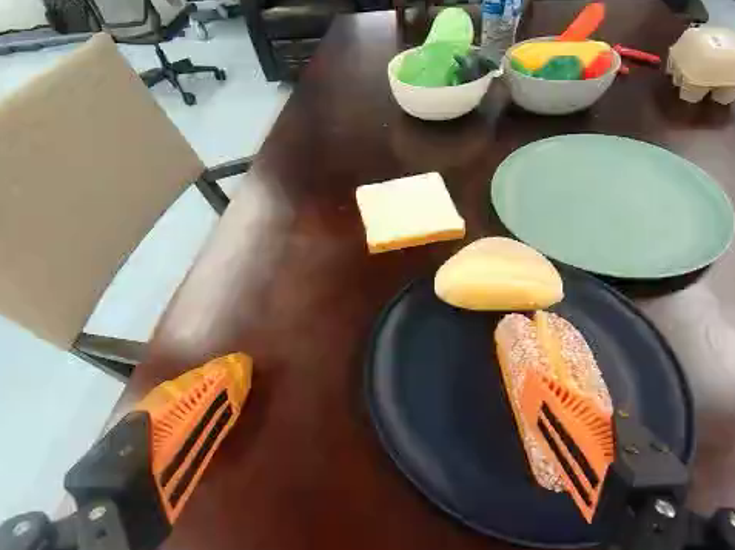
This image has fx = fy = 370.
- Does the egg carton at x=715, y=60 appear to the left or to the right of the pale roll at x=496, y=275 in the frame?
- right
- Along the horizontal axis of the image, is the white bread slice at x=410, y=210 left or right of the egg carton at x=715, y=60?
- left
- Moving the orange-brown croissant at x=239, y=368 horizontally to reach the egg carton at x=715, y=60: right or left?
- right
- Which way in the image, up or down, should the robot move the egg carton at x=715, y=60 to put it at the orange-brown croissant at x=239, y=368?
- down
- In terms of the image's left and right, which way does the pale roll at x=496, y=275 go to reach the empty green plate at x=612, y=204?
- right
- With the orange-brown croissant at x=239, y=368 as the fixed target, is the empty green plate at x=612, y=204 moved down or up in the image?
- down
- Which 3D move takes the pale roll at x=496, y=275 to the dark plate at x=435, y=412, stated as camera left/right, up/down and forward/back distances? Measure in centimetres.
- left: 5.7 cm, down: 11.4 cm, back: 2.1 cm
